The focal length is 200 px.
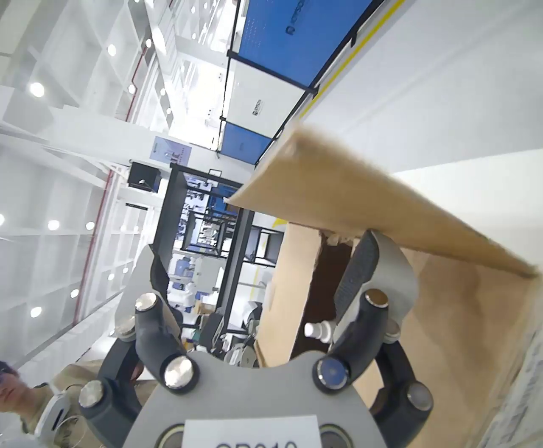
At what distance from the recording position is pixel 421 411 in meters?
0.06

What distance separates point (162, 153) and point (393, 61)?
11.155 ft

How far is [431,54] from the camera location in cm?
106.8

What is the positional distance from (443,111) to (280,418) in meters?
1.40

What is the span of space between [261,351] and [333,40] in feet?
9.06

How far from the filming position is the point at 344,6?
5.369 ft

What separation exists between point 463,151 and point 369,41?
5.396ft

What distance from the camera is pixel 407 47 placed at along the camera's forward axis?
127.6 centimetres

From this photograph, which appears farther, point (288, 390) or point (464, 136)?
point (464, 136)

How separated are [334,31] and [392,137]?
1.50m

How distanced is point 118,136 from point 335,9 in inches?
135.95

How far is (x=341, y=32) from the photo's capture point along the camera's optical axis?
189.6 cm

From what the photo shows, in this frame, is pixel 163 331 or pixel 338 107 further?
pixel 338 107

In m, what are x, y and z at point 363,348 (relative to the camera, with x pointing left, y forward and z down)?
(-0.030, 0.062, 0.039)

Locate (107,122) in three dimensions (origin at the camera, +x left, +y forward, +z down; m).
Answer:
(2.573, 3.172, -1.603)

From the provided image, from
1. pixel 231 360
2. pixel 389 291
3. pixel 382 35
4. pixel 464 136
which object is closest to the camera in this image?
pixel 389 291

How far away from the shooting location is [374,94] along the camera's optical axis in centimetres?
153.5

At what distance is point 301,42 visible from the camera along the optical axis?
204.7cm

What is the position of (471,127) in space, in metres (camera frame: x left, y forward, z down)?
(-0.895, 0.812, -0.412)

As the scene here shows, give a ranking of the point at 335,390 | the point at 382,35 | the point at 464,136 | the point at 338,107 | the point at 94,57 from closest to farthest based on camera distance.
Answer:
the point at 335,390 → the point at 464,136 → the point at 382,35 → the point at 338,107 → the point at 94,57

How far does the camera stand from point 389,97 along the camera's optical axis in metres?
1.36

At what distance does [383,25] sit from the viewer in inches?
62.81

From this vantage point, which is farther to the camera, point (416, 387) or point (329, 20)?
point (329, 20)
